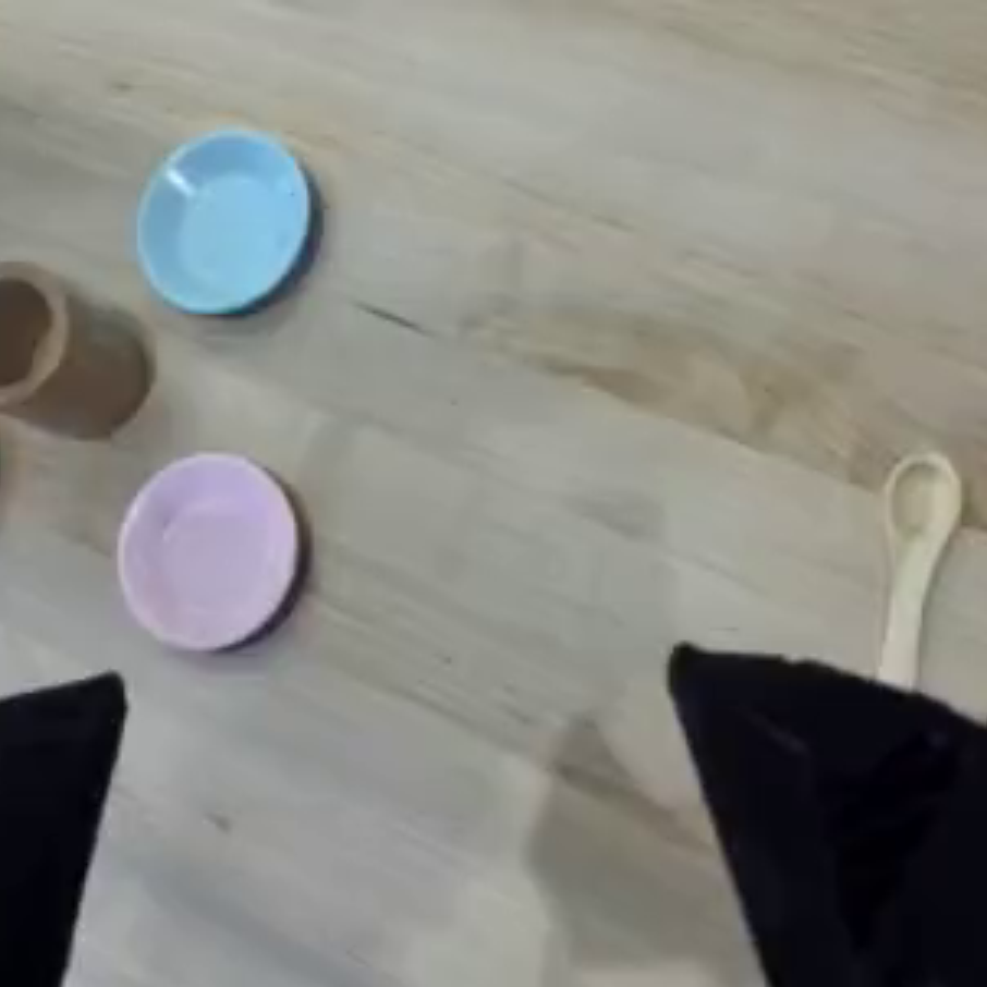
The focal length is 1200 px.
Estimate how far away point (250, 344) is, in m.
0.494
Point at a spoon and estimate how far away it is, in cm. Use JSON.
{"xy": [920, 491], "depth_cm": 40.3}
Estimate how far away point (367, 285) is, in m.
0.480
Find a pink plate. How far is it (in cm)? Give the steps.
Position in the image: (210, 537)
Endpoints: (209, 455), (209, 648)
Size in the image = 648 - 455 = 193 px
Actual size ≈ 7.7 cm
Distance from the camera = focal length · actual size / size in the image = 1200 · 7.7 / 193 = 47.9 cm
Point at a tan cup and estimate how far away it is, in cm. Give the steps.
Position in the image: (40, 354)
Endpoints: (12, 412), (81, 294)
Size in the image = √((81 - 12)² + (412 - 294)²) = 137 px
Actual size ≈ 5.4 cm
Distance from the camera = focal length · actual size / size in the image = 1200 · 5.4 / 137 = 47.3 cm
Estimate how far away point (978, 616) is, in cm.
39.5
